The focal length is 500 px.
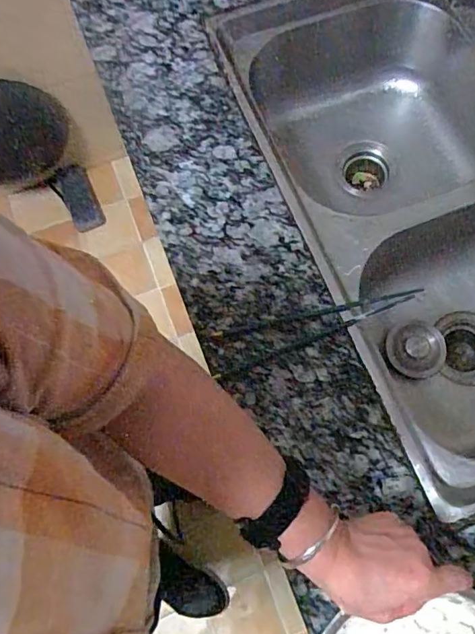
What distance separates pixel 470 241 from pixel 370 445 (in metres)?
0.372

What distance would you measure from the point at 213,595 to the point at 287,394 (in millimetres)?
849

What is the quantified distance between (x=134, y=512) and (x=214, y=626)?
103.0 cm

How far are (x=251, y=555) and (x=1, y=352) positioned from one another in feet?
3.608

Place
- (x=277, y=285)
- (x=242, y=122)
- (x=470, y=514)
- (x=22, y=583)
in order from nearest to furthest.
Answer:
(x=22, y=583), (x=470, y=514), (x=277, y=285), (x=242, y=122)

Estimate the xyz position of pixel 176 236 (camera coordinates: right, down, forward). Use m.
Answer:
(-0.067, -0.096, 0.623)

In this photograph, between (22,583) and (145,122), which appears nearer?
(22,583)

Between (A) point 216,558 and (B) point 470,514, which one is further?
(A) point 216,558

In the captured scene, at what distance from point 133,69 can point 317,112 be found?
1.105 ft

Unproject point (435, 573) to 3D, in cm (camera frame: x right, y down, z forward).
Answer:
(15.7, 20.1, 37.2)

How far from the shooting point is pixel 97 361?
0.985 feet

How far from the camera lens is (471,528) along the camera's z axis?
0.463 m

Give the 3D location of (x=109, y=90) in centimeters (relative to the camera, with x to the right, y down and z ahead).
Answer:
(-16.5, -30.6, 72.0)

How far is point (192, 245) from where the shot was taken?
0.617 meters

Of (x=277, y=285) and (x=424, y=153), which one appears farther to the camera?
(x=424, y=153)

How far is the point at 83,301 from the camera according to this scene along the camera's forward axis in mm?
297

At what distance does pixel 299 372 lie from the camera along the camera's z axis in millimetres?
541

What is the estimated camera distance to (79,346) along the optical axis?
283 millimetres

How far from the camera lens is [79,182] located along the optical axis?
74.3cm

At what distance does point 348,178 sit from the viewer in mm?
905

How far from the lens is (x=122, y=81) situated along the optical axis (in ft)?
2.373

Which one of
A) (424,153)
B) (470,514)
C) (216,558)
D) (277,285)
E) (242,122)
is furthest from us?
(216,558)

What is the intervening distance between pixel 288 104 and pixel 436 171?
11.51 inches
